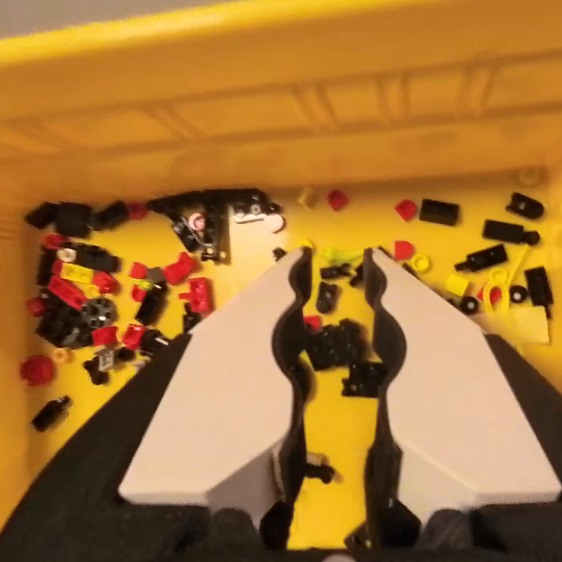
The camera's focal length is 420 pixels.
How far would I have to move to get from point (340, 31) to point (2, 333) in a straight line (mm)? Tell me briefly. Approximately 218 mm.
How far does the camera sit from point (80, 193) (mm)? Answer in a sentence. The camera is 216 mm from point (80, 193).
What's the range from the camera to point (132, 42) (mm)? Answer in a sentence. It's 105 mm away.
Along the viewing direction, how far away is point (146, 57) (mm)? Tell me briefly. Estimated at 109 mm.
